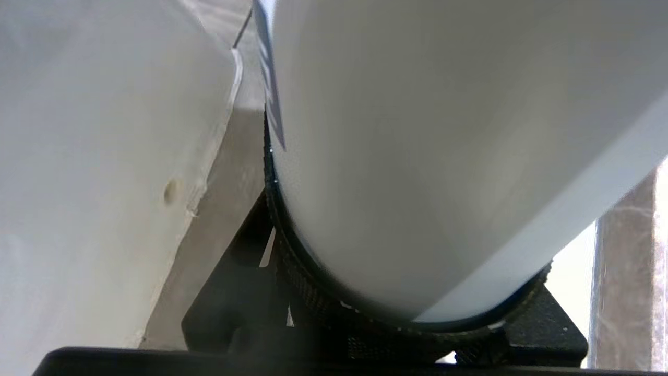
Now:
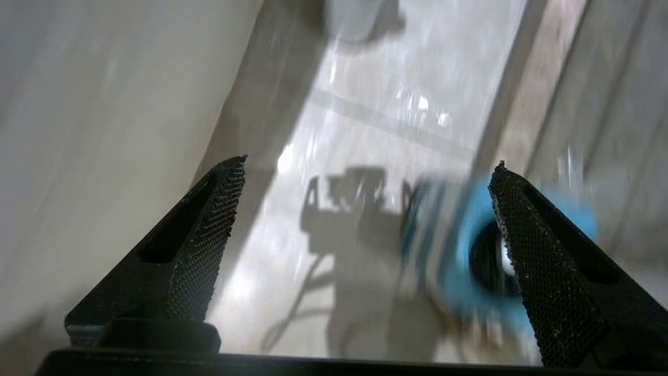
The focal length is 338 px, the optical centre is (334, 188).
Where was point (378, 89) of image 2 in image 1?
out of view
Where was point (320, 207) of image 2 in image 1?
out of view
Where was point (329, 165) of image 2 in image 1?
out of view
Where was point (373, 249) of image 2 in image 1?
out of view
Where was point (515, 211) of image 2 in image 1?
on the gripper
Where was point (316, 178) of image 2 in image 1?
out of view
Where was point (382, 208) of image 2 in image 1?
out of view
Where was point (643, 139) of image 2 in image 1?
out of view
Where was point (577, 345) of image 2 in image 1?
on the gripper
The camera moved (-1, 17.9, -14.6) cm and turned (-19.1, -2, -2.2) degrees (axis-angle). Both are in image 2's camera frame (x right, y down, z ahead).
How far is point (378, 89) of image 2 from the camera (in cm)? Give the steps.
In image 1: out of view, so can't triangulate
Estimated depth ~ 38.8 cm
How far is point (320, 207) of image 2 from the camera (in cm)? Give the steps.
In image 1: out of view, so can't triangulate
Estimated depth ~ 39.9 cm
